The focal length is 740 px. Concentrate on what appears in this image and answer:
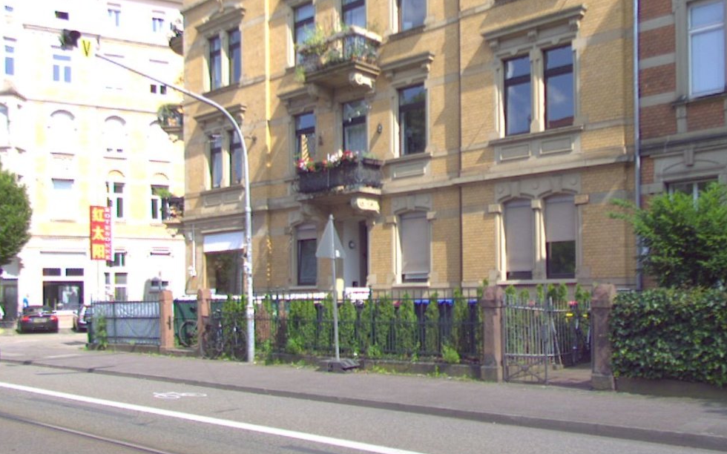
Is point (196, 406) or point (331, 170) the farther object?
point (331, 170)

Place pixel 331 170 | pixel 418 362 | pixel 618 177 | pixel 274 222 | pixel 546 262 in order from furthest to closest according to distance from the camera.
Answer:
pixel 274 222
pixel 331 170
pixel 546 262
pixel 618 177
pixel 418 362

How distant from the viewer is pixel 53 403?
37.5ft

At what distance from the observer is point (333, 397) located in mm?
11388

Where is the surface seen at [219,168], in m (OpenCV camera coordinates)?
(-5.44, -2.15, 28.56)

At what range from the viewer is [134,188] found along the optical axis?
45.4 metres

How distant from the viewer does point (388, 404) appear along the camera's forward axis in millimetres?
10501

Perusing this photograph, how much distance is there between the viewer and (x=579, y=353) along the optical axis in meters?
14.3

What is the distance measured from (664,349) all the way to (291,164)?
55.9ft

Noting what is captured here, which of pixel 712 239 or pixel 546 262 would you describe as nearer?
pixel 712 239

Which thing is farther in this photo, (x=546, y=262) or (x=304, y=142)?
(x=304, y=142)

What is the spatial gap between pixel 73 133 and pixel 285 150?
23.7 m

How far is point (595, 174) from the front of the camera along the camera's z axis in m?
17.4

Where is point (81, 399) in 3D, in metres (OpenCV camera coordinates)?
(-4.61, 2.74, 12.07)

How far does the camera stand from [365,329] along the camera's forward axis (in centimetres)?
1488

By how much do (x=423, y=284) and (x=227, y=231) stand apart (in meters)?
9.13

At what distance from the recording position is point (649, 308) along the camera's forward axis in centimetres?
1030

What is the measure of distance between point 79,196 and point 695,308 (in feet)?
131

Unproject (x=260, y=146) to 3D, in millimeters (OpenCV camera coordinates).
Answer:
(-3539, -2685, 26127)

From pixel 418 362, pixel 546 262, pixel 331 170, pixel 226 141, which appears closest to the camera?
pixel 418 362

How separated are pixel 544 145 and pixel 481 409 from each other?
10.1 meters

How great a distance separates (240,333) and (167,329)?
9.75 ft

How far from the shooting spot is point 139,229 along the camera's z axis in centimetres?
4535
